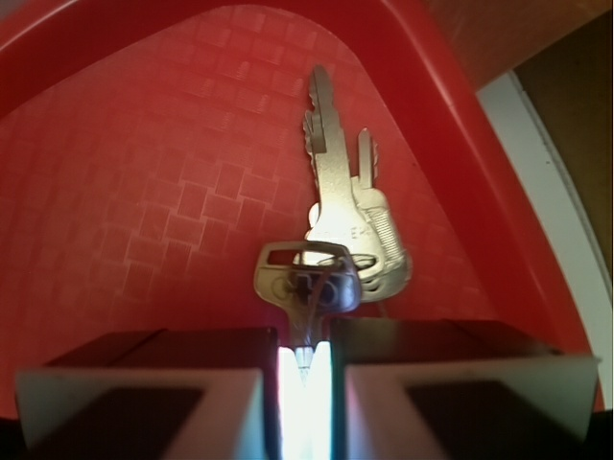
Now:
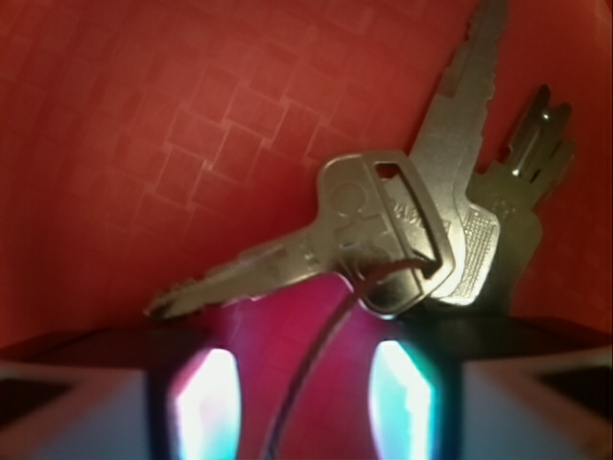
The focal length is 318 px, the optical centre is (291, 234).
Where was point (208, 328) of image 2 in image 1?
on the gripper
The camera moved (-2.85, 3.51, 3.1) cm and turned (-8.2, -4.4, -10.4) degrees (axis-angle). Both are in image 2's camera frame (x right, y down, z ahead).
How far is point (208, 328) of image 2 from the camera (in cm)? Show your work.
Match in image 1: it moves with the camera, so can't triangulate
Depth by eye ≈ 6.3 cm
